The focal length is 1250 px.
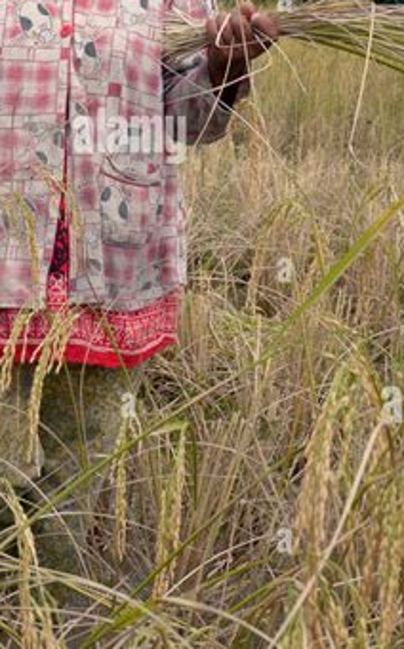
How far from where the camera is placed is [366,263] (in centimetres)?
284

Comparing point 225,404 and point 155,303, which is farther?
point 225,404

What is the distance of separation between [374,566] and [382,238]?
165 cm

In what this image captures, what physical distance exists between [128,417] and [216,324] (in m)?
1.26

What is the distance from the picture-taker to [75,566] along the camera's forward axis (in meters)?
1.82

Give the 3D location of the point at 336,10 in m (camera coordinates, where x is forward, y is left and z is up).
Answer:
(1.62, -0.18, 0.41)

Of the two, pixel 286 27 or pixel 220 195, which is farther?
pixel 220 195

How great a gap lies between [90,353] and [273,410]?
45cm

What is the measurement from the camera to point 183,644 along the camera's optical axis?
1.26 m

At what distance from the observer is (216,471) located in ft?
5.85

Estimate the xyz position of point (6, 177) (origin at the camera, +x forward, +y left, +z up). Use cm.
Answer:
(173, 27, 20)

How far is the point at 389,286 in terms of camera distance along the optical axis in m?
2.93

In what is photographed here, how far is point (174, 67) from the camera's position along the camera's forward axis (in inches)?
70.9

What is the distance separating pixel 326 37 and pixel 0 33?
0.46 m

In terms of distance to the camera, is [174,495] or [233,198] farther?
[233,198]

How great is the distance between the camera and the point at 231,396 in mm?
2577

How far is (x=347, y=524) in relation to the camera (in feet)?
4.59

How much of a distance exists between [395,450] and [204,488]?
0.58 meters

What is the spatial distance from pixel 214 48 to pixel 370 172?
5.84 feet

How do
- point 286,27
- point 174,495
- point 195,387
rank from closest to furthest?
point 174,495
point 286,27
point 195,387

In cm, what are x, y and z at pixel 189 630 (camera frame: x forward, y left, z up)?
(140, 1, -33)

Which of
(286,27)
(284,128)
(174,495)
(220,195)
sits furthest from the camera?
(284,128)

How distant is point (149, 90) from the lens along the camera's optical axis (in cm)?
179
